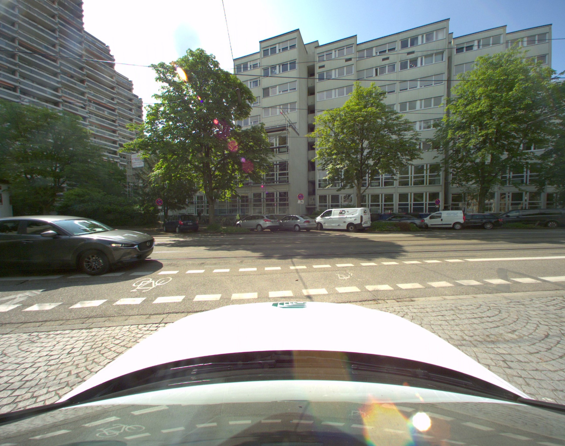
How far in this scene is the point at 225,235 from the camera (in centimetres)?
1551

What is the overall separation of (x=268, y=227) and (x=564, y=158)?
14.9 meters

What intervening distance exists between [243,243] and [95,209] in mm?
20245

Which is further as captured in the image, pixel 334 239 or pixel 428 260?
pixel 334 239

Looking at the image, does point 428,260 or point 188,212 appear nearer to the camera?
point 428,260

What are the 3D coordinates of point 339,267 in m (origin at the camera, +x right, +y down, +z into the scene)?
(1.51, 1.27, 5.98)

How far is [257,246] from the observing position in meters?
9.70

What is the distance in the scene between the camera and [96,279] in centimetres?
530

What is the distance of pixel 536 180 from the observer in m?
24.0

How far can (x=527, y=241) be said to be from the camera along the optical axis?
1051 cm

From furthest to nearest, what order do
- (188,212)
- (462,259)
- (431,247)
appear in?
(188,212), (431,247), (462,259)

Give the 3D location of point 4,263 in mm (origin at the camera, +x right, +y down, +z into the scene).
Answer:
(-6982, 1020, 5237)

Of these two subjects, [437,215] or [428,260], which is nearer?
[428,260]

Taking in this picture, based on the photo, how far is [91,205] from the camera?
22210mm

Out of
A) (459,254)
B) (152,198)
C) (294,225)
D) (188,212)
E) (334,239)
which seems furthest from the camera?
(188,212)

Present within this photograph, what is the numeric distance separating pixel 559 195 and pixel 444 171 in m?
21.7

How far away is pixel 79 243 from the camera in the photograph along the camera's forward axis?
5476mm

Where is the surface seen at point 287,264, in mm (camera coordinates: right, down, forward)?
(31, 1273, 6379)

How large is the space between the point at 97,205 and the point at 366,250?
85.8ft

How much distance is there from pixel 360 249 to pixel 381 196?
2453cm

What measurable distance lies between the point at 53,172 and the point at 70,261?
56.2 feet

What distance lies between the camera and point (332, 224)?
1804cm

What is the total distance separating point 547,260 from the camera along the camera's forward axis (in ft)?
21.5
